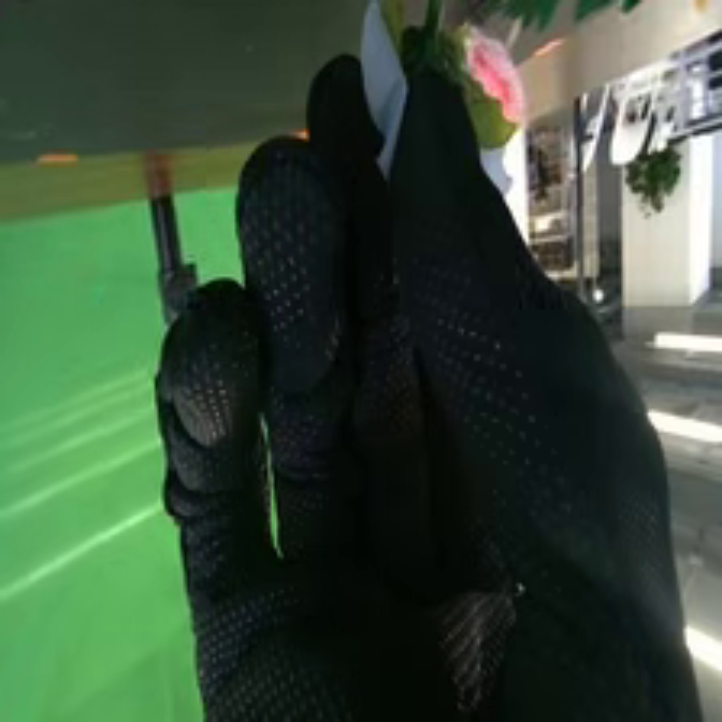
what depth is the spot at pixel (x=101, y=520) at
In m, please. 1.008 m
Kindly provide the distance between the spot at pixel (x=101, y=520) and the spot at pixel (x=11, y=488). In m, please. 0.195 m
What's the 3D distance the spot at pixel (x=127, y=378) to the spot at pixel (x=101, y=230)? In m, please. 0.238 m
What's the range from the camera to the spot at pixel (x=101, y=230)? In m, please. 0.991 m
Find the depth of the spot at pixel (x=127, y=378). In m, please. 1.031 m
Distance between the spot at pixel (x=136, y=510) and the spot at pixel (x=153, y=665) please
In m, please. 0.275 m
